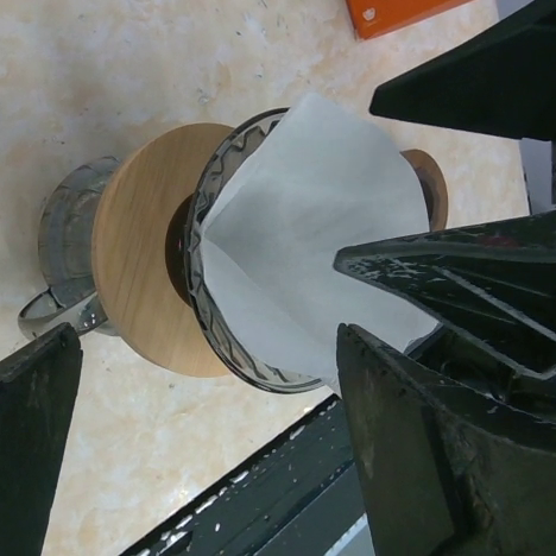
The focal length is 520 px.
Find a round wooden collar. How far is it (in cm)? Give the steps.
Location: (152, 187)
Edge pixels: (158, 365), (162, 136)
Apparent span = √((162 - 158)² + (365 - 136)²) = 229 px
Actual span ≈ 10.1 cm
Depth = focal length × actual span / apparent span = 520 × 10.1 / 229 = 22.9 cm
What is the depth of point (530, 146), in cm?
67.3
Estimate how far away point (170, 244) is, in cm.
22.9
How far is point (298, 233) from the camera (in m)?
0.186
